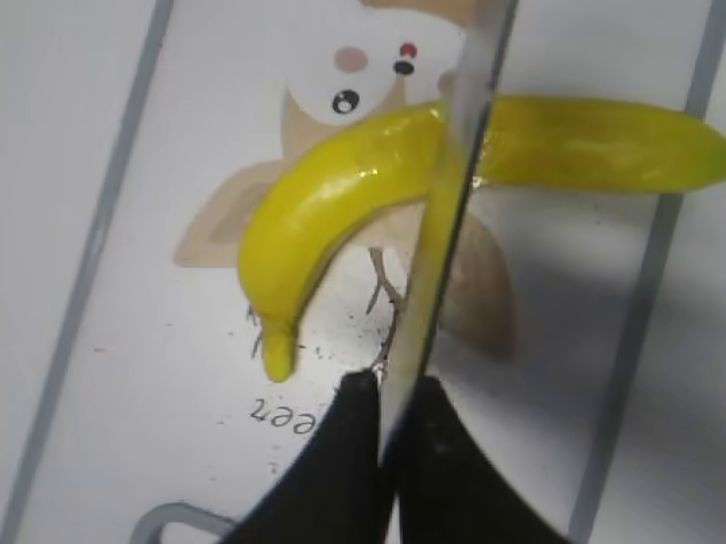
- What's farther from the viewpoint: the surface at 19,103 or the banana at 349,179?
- The surface at 19,103, it's more distant.
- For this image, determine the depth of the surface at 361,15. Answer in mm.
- 261 mm from the camera.
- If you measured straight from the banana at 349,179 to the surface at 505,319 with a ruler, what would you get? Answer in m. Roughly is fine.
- Around 0.08 m, point to point.
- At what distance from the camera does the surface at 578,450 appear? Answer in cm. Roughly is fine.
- I'd estimate 25 cm.
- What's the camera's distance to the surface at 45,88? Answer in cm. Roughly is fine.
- It's 29 cm away.
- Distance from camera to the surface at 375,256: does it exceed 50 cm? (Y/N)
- N.
